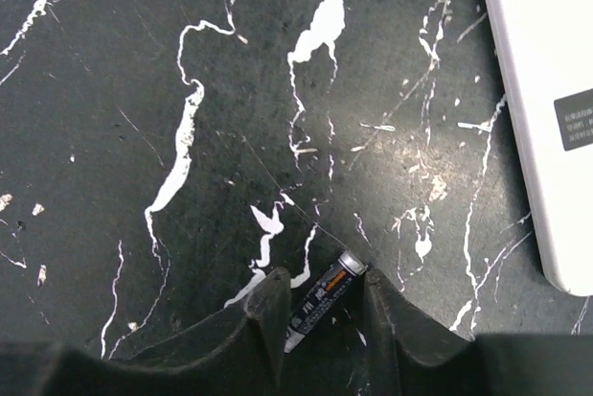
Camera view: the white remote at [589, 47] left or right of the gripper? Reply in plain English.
Right, I think.

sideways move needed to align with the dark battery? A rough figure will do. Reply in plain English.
It comes to 8 mm to the right.

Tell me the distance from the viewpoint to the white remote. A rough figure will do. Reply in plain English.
Looks like 129 mm.

